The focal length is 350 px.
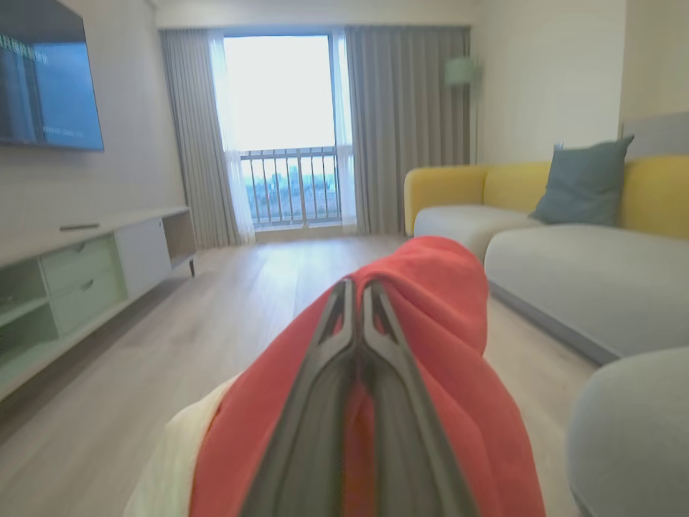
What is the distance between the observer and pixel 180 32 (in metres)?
3.004

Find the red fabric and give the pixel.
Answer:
[442, 301]

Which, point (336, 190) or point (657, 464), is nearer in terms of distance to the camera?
point (657, 464)

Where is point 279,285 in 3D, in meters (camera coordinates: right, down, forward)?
(-0.402, 0.166, 2.226)

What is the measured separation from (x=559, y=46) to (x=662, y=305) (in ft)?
6.989

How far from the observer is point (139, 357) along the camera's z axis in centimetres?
145.3

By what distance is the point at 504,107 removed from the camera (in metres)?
2.877

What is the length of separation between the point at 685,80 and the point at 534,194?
3.078ft

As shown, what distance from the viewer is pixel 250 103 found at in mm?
3347

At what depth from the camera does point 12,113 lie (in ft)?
4.559

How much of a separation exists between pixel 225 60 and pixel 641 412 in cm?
363.9

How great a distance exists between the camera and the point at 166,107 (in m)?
3.054

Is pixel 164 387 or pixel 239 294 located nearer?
pixel 164 387

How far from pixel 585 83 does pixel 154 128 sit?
3.079 m

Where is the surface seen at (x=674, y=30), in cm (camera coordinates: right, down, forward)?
(176.5, -122.5, 164.4)

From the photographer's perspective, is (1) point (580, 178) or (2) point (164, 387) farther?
(1) point (580, 178)

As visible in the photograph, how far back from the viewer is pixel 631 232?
134.4 cm

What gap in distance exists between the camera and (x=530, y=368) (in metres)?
1.141
